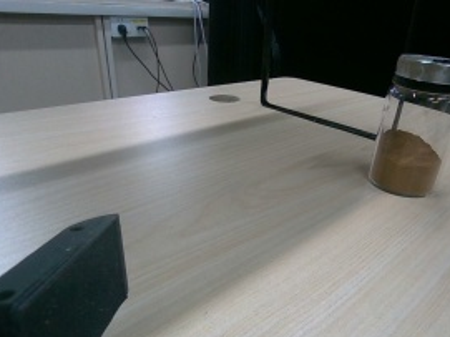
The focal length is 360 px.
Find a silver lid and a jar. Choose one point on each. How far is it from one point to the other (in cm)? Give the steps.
Silver lid: pixel (424, 68), depth ~ 26.0 cm
Jar: pixel (424, 107), depth ~ 27.1 cm
Offset in the image plane ~ 2.5 cm
Depth offset = 27.1 - 26.0 = 1.1 cm
Total distance = sqrt(offset in the image plane**2 + depth offset**2) = sqrt(2.5**2 + 1.1**2) = 2.7 cm
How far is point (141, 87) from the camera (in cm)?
172.7
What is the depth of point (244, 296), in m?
0.190
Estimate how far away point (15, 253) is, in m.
0.207
